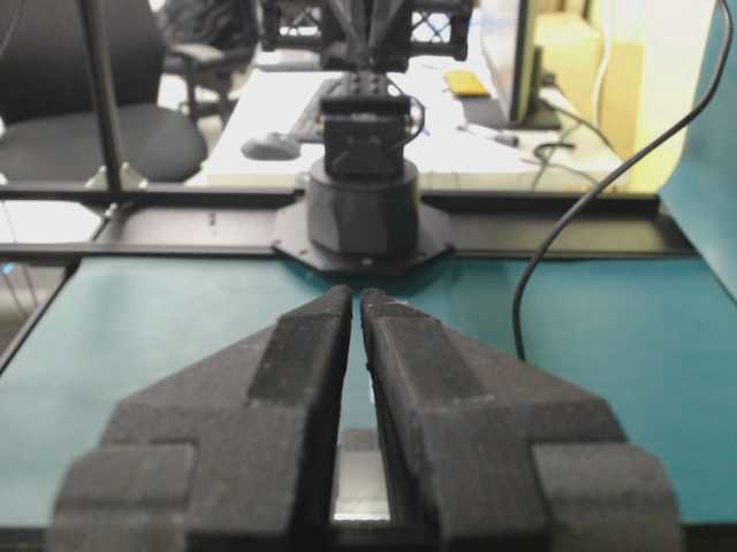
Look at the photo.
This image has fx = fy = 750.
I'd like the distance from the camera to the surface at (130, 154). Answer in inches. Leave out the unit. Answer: 69.6
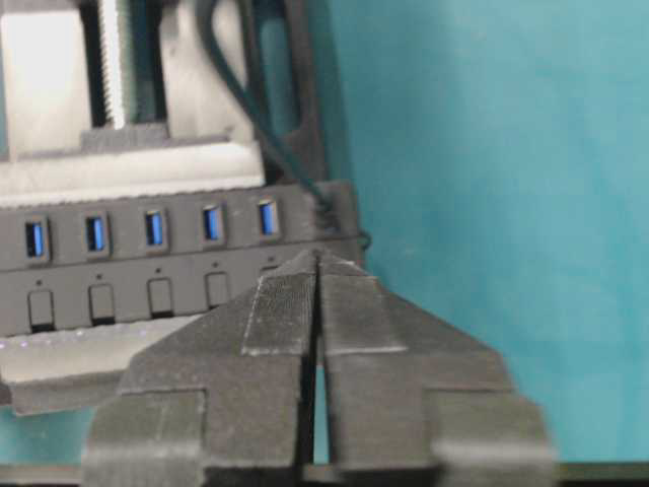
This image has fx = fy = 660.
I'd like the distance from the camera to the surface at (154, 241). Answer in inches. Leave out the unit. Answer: 9.5
